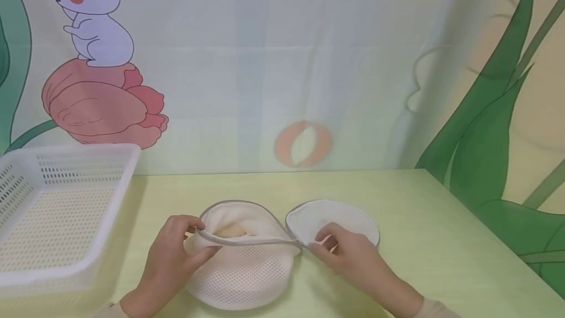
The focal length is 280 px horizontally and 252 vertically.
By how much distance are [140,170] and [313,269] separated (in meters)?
0.47

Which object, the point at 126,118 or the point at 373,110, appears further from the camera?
the point at 373,110

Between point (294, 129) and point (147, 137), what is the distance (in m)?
0.33

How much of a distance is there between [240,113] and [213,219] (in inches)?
10.62

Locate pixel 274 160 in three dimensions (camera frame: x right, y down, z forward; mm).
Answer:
(-22, 3, 706)

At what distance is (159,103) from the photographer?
559 millimetres

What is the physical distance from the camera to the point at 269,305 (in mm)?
432

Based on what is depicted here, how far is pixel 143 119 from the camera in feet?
1.90

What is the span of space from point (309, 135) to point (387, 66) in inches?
9.14

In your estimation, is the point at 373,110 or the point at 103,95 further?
the point at 373,110

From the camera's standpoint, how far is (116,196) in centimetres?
44.4

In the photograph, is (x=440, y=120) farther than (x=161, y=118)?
Yes

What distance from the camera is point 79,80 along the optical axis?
50.4 centimetres

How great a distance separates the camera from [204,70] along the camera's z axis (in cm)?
53.5

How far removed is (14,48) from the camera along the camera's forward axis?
0.45 meters

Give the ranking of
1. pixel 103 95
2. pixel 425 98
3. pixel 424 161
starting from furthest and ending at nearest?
pixel 424 161 > pixel 425 98 > pixel 103 95

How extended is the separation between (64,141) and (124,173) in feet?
0.69

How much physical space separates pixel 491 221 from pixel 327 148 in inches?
14.38

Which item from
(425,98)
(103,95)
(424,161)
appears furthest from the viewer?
(424,161)

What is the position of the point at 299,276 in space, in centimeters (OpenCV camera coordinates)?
(2.6, 21.3, 47.8)

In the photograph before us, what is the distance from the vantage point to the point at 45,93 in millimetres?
503

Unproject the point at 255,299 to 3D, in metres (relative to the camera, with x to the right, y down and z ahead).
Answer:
(-0.039, 0.218, 0.405)

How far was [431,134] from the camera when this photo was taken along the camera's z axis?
73.5 centimetres
